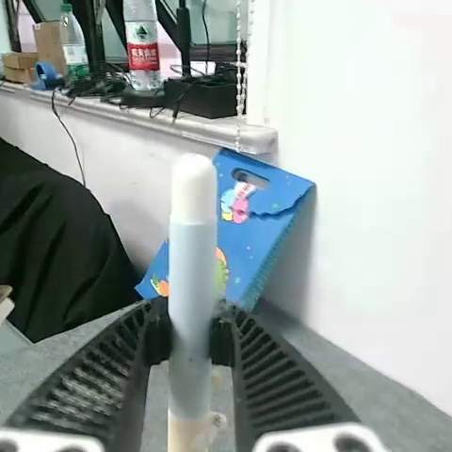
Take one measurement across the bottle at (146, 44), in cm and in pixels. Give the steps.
Real size ≈ 6.9 cm
Opposite edges: (127, 46), (158, 43)
Size in pixels = √((158 - 127)² + (46 - 43)²) = 31 px
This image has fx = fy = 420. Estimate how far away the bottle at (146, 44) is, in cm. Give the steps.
Distance = focal length · real size / size in pixels = 420 · 6.9 / 31 = 93.5 cm
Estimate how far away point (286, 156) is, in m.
0.587
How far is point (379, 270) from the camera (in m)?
0.505
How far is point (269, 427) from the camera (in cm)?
8.0
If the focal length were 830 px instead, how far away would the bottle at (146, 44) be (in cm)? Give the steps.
Distance = focal length · real size / size in pixels = 830 · 6.9 / 31 = 184.7 cm
